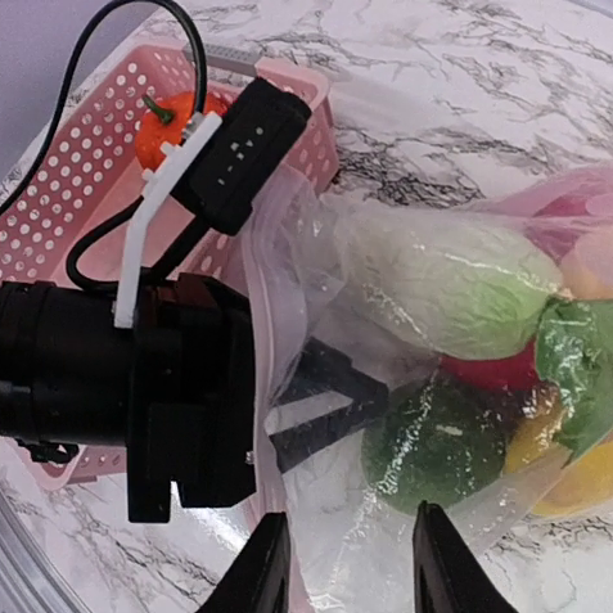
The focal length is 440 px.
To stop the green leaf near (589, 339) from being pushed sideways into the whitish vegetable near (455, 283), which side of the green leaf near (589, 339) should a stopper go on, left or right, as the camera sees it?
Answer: left
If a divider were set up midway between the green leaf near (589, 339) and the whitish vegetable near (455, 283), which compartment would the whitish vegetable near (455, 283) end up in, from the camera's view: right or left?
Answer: left
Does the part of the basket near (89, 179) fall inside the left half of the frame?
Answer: yes
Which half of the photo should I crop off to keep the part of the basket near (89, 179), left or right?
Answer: right
